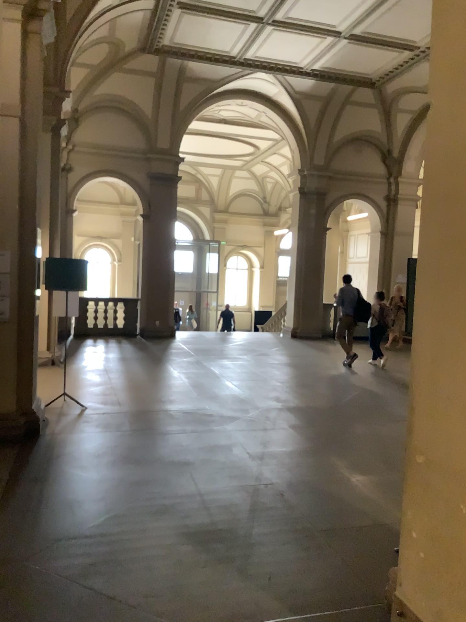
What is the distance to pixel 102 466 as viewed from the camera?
173 inches

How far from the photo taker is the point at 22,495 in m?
3.74

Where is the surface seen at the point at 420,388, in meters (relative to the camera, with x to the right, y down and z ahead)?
(0.84, 0.38, 2.31)

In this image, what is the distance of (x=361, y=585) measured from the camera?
9.31 feet

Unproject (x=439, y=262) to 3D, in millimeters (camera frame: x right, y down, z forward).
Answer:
(883, -178, 2213)

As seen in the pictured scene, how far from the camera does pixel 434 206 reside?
2.27 meters

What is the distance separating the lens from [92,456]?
15.1 feet

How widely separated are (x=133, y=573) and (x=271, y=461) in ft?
6.58

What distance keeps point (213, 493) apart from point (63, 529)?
1136 mm

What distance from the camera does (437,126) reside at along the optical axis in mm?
2217

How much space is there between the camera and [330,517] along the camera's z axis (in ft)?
11.9

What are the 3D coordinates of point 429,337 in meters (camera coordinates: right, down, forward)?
(0.86, 0.15, 2.27)

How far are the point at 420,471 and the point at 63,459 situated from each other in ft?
10.6

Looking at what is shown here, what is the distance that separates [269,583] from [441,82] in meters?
2.63

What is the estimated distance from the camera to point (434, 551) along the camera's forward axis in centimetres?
216

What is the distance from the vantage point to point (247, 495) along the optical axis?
3.93m
